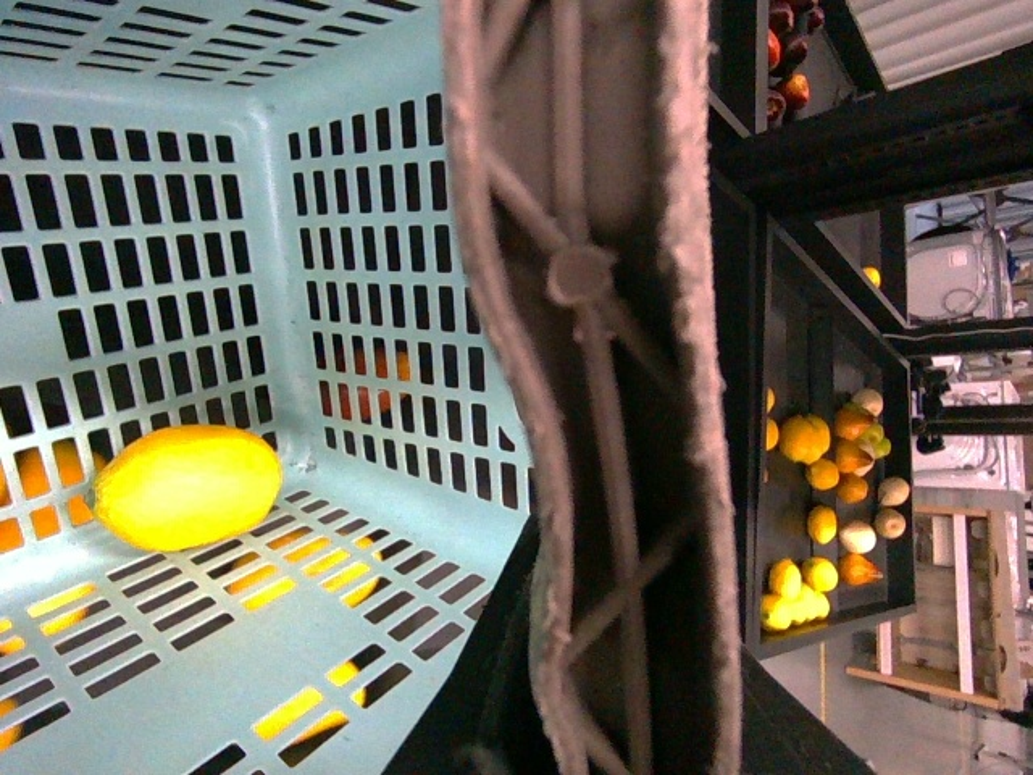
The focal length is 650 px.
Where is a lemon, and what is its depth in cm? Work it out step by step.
Location: (186, 486)
Opposite edges: (172, 427), (202, 546)
Apparent size = sqrt((202 - 172)^2 + (546 - 427)^2) = 123 px
Physical size ≈ 5.5 cm
Distance from the camera = focal length * physical size / apparent size = 650 * 5.5 / 123 = 29.1 cm
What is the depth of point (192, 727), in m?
0.21
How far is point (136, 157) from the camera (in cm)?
27.7
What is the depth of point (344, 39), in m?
0.25
